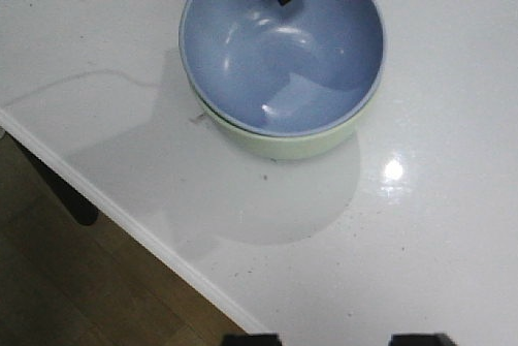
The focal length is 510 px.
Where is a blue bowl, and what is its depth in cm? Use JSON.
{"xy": [291, 69], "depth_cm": 39.0}
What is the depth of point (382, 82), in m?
0.42
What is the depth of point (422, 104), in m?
0.41
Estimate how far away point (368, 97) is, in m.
0.33
